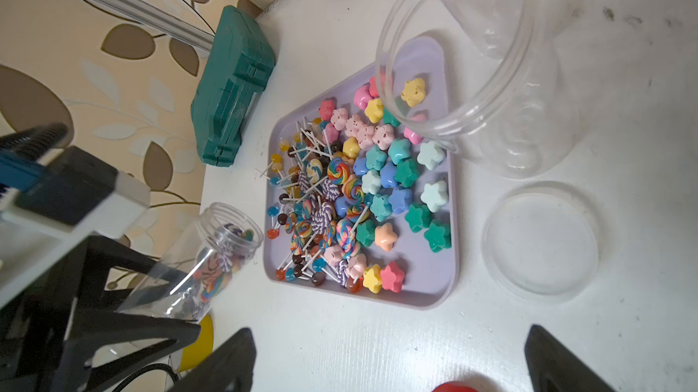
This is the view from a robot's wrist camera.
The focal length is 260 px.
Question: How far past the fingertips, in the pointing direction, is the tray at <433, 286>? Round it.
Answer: About 0.10 meters along the axis.

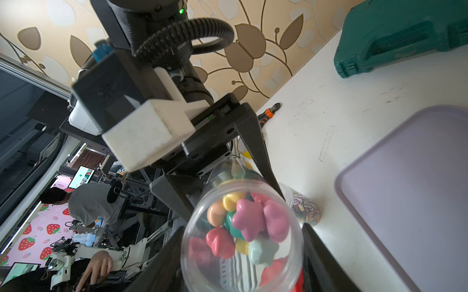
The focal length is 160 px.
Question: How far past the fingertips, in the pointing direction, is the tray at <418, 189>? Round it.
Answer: About 0.13 meters along the axis.

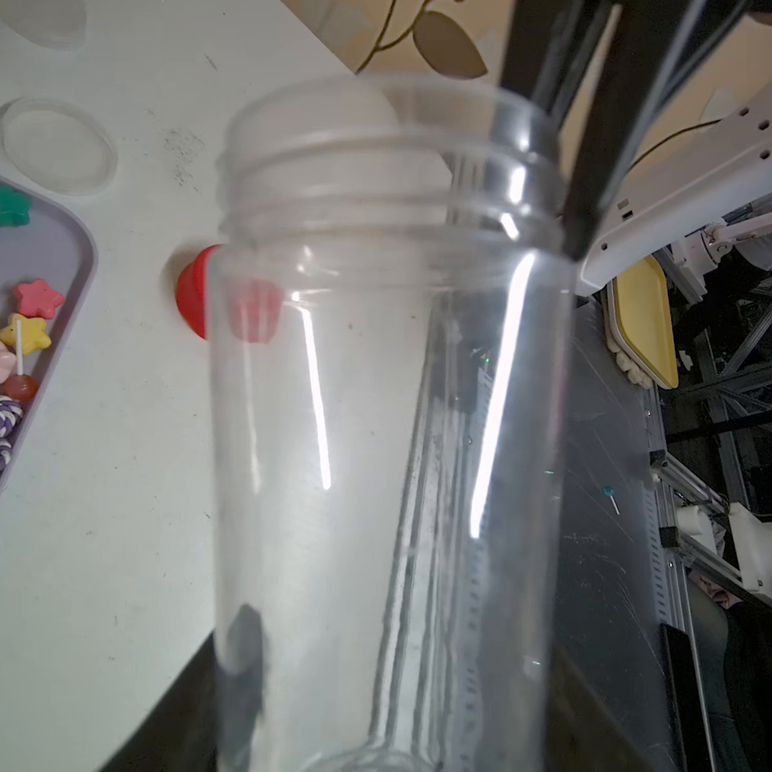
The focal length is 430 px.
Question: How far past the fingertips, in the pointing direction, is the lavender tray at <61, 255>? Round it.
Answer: About 0.22 meters along the axis.

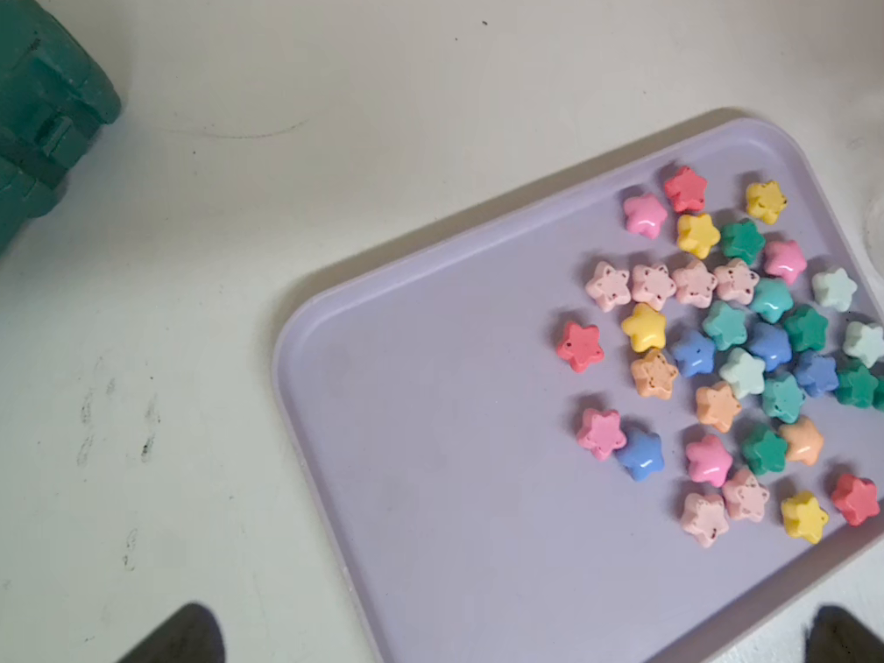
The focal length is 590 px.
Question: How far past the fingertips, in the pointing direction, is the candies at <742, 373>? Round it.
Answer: About 0.19 meters along the axis.

